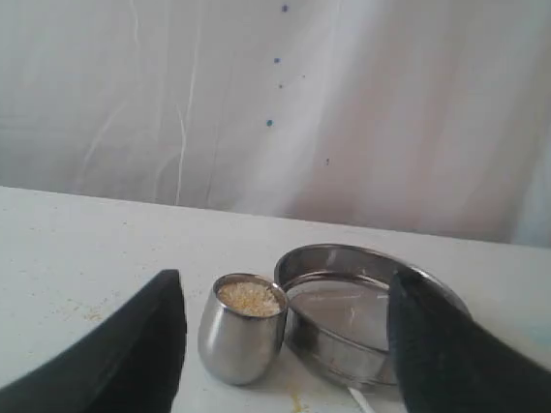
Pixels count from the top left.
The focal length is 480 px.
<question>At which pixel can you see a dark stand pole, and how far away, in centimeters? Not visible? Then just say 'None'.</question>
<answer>None</answer>
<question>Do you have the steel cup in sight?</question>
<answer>Yes.</answer>
